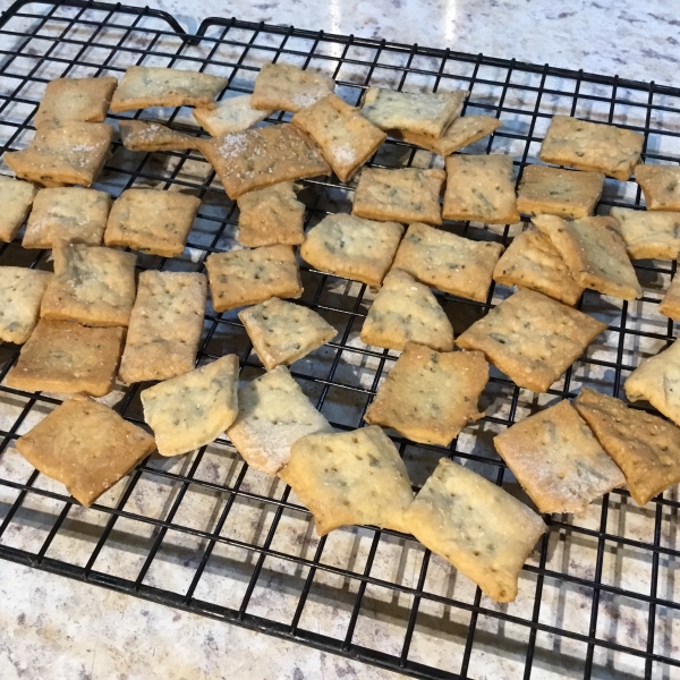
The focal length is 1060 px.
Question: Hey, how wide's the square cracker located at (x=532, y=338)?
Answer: ~3.4 centimetres

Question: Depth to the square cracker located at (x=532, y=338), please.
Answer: ~35.4 centimetres

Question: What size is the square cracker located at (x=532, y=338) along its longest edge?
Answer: ~5.0 centimetres

